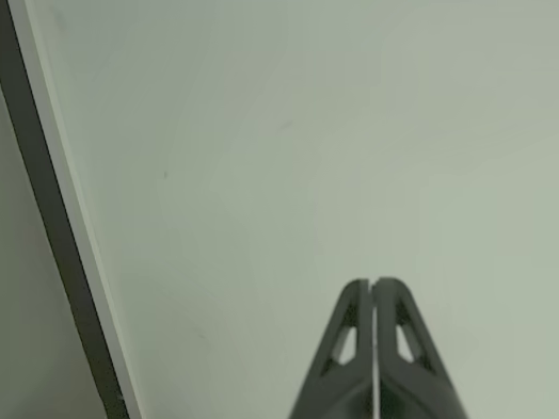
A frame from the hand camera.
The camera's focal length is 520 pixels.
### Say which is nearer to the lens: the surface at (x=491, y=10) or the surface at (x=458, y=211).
the surface at (x=491, y=10)

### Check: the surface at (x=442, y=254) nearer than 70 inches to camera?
yes

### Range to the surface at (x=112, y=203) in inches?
32 inches

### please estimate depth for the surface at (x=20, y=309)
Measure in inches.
31 inches

